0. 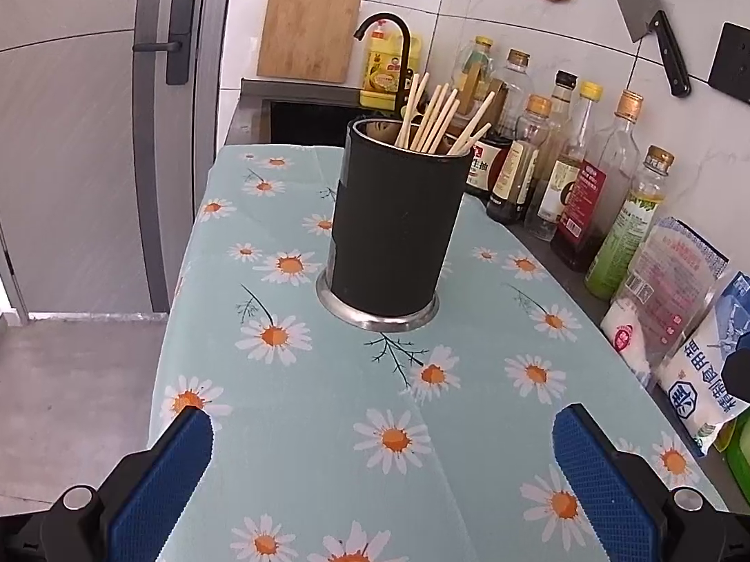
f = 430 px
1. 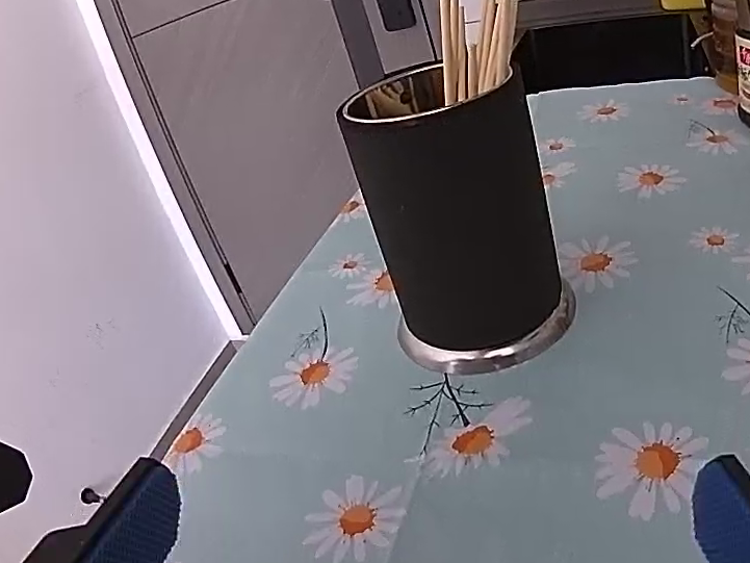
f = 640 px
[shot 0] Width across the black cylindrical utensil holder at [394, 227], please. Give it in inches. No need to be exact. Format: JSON {"answer_in": 4}
